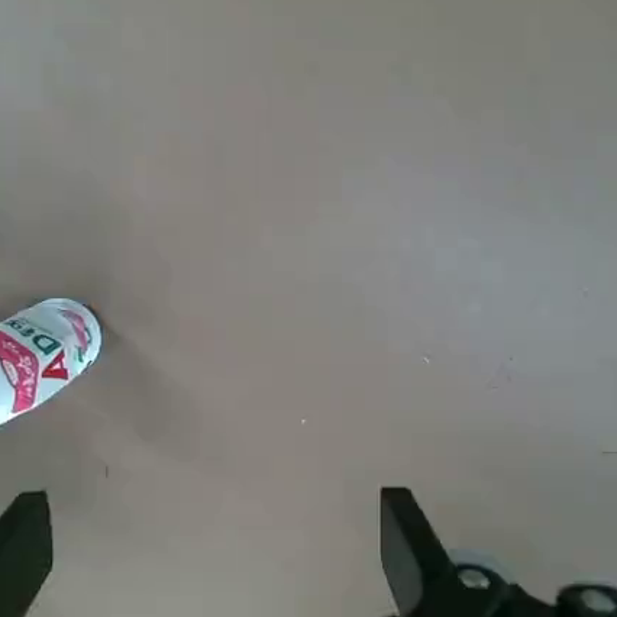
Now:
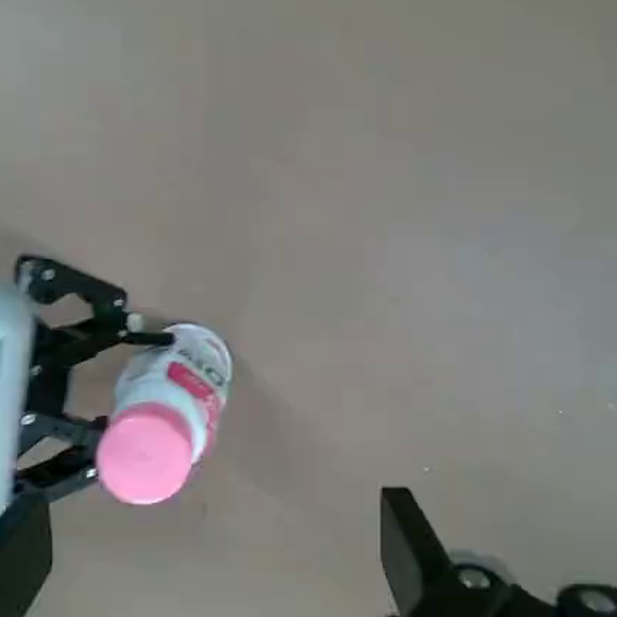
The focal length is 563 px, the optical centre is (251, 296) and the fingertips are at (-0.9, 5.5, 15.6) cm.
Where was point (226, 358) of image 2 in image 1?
[91, 326]
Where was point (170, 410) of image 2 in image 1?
out of view
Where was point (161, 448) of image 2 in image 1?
out of view
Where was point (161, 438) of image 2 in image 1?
out of view
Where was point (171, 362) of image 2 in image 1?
out of view
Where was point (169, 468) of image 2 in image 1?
out of view
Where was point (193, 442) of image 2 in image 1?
out of view
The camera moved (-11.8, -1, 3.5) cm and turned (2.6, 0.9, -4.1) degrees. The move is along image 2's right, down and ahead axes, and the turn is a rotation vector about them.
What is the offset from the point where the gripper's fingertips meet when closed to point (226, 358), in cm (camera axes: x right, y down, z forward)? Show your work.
Same point in image 1: (91, 326)
Lens distortion: small
Without the rotation = (91, 326) rotated by (-2.6, -0.9, 4.1) degrees = (78, 340)
Shift in x = 78 - 226 = -148 px
Pixels from centre = 78 - 251 = -173 px
Depth = (focal length × move right - pixels from centre × move ahead) / shift = (563 × (-11.8) - (-173) × 3.5) / (-148) = (-6643.4 - (-605.5)) / (-148) = -6037.9 / (-148) = 40.8 cm
Right of the camera = (x - centre x) × depth / focal length = (226 - 251) × 40.8 / 563 = -1.8 cm
Down from the camera = (y - centre y) × depth / focal length = (358 - 296) × 40.8 / 563 = 4.5 cm
Offset = (right, down, depth) - fingertips = (-1.8, 4.5, 40.8) - (-0.9, 5.5, 15.6) = (-0.9, -1.0, 25.2) cm
Would the fingertips close on that exact spot? no
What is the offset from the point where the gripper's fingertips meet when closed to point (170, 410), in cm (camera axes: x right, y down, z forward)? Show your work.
Same point in image 1: out of view, so can't triangulate
Depth ≈ 24.1 cm
Right of the camera = (x - centre x) × depth / focal length = (170 - 251) × 24.1 / 563 = -3.5 cm
Down from the camera = (y - centre y) × depth / focal length = (410 - 296) × 24.1 / 563 = 4.9 cm
Offset = (right, down, depth) - fingertips = (-3.5, 4.9, 24.1) - (-0.9, 5.5, 15.6) = (-2.6, -0.6, 8.5) cm
Would the fingertips close on that exact spot? no
